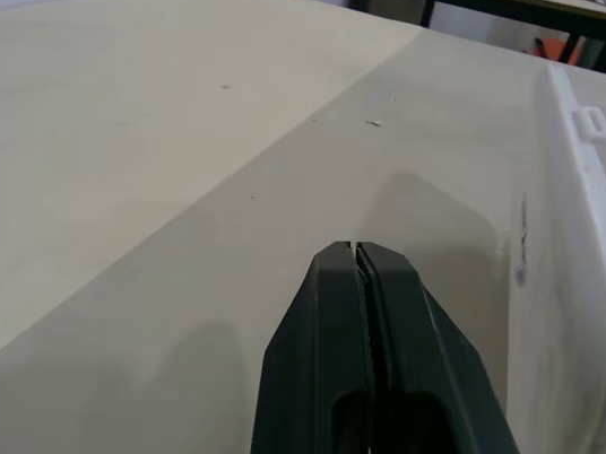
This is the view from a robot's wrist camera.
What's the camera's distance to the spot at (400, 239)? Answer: 23.5 cm
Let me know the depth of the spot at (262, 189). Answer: 26.2 cm
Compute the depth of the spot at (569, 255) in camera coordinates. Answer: 9.0 cm
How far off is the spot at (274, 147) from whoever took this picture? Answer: 30.2 cm
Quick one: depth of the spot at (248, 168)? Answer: 27.9 cm
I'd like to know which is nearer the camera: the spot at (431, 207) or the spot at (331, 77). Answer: the spot at (431, 207)
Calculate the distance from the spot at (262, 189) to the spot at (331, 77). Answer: 20.8 cm
